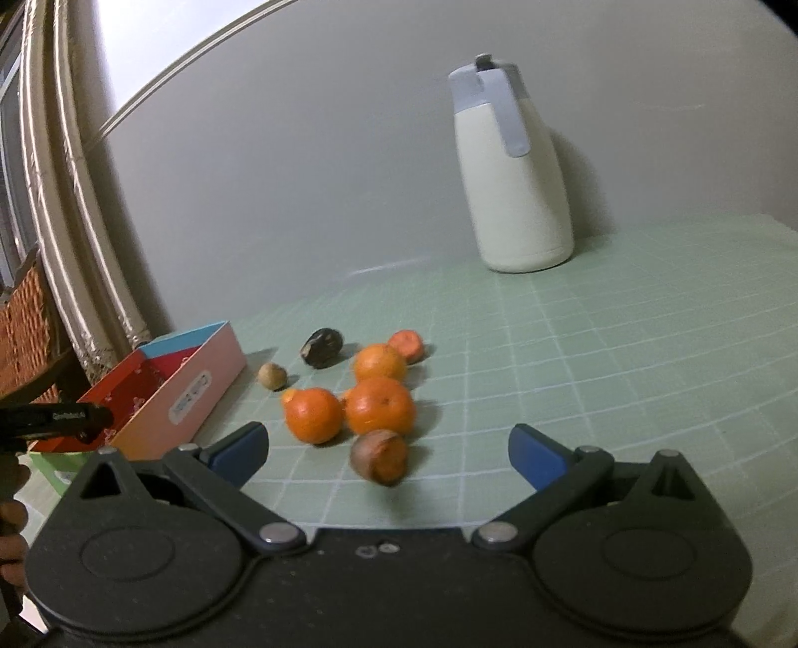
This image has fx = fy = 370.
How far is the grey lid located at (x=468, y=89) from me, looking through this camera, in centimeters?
It's roughly 35.7 centimeters from the lens.
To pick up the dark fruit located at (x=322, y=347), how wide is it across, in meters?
Close to 0.034 meters.
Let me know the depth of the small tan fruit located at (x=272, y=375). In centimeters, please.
It's 33.4 centimeters away.
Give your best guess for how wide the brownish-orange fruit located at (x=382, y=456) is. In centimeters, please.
Approximately 3.2 centimeters.
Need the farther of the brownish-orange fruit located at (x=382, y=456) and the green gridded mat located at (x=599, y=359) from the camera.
I think the green gridded mat.
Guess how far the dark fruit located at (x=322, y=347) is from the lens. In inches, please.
13.7 inches, roughly.
